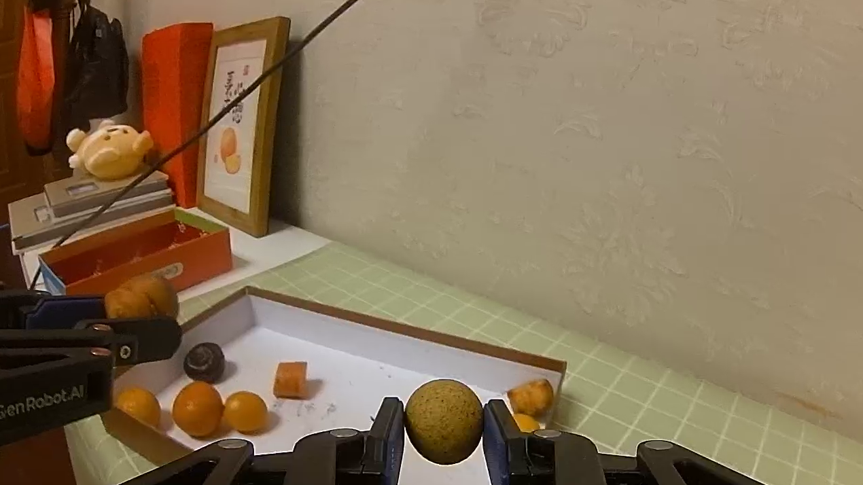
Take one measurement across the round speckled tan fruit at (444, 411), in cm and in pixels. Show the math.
True size ≈ 2.4 cm
Edge pixels: (444, 380), (444, 464)
Size in the image = 464 − 380 = 84 px
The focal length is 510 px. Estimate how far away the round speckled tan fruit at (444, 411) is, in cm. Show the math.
Distance from the camera = focal length × true size / size in the image = 510 × 2.4 / 84 = 14.6 cm
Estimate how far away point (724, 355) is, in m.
0.456
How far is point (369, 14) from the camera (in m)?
0.606
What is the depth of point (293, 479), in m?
0.078
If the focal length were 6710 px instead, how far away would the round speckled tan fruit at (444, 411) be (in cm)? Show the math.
Distance from the camera = focal length × true size / size in the image = 6710 × 2.4 / 84 = 191.7 cm
